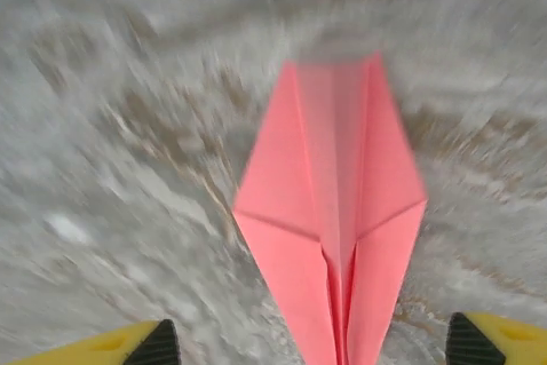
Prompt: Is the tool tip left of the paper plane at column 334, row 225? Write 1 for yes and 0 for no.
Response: 1

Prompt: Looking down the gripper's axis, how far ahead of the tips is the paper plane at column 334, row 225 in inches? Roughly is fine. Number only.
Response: 5

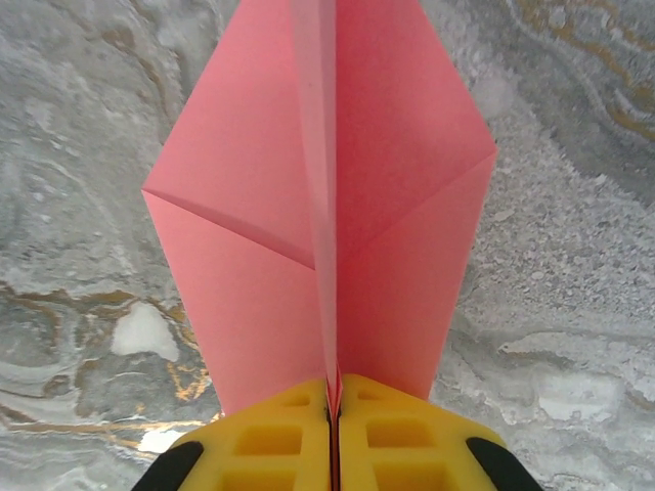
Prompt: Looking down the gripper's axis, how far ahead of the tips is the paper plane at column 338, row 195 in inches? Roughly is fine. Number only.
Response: 1

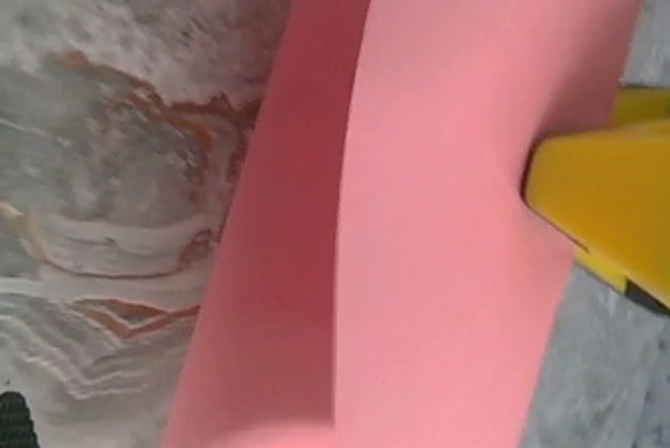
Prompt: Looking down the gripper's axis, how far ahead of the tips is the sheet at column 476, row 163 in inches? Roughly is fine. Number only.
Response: 3

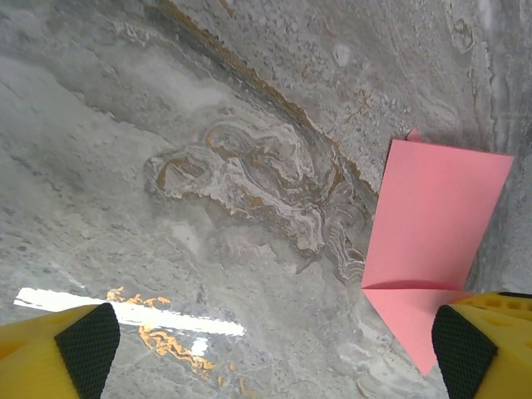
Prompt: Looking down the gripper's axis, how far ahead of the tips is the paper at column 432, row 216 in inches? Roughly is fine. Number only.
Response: 5

